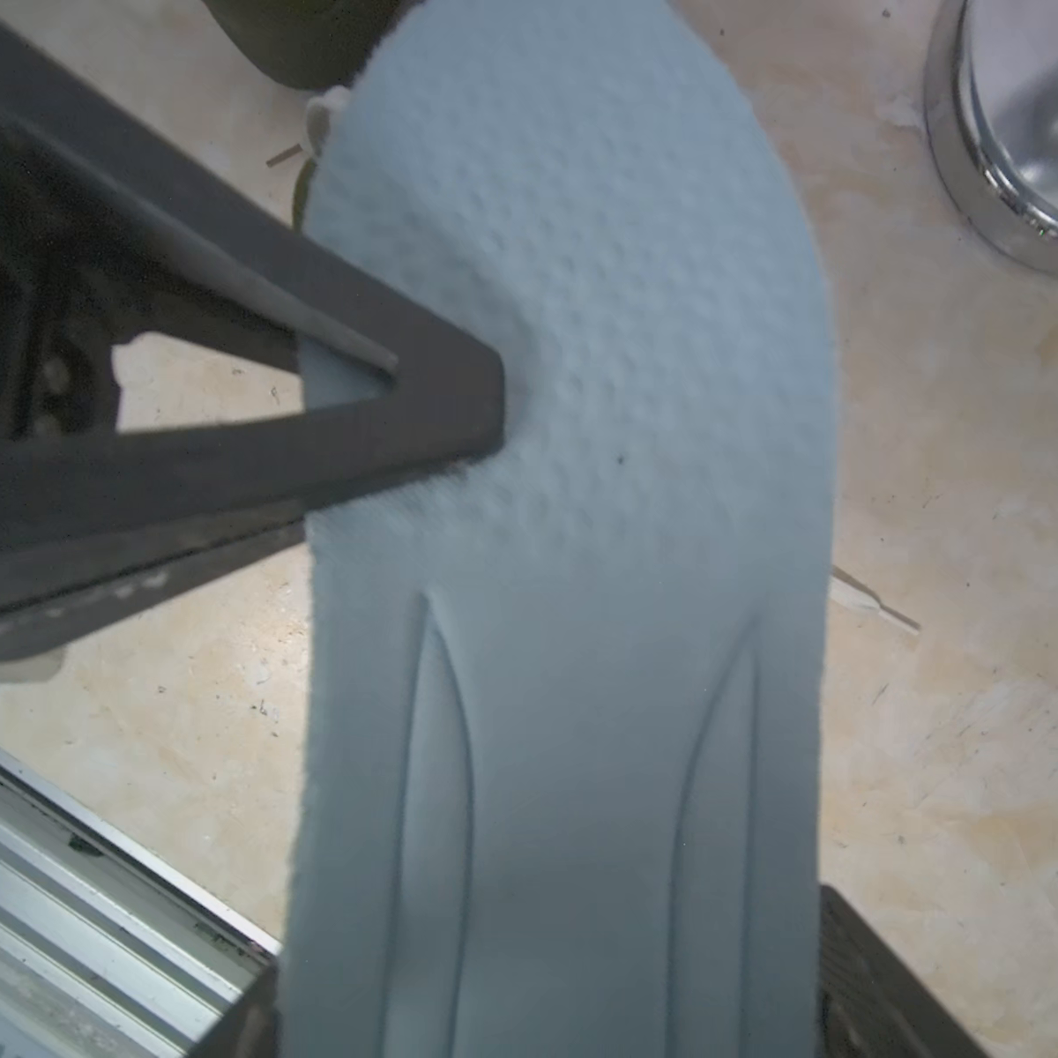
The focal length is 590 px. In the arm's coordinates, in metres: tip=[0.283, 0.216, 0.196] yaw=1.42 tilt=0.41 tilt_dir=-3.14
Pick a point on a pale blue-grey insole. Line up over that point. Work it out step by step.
Pale blue-grey insole: pixel (574, 567)
Where the gripper would land: (616, 643)
Offset right in the image ~ -0.002 m
Offset up in the image ~ 0.050 m
Image right, in the arm's axes = (cos(yaw), sin(yaw)) = (cos(1.42), sin(1.42)) = (0.150, 0.989)
Image up, in the arm's axes = (-sin(yaw), cos(yaw)) = (-0.989, 0.150)
Move = offset right * image right + offset up * image up = -0.002 * (0.150, 0.989) + 0.050 * (-0.989, 0.150) = (-0.050, 0.006) m
Goal = tip + move = (0.283, 0.216) + (-0.050, 0.006) = (0.233, 0.222) m
Length of the move = sqrt((-0.050)**2 + 0.006**2) = 0.050 m
Lined up before the move (within 0.02 m)? 0.050 >= 0.02, so no
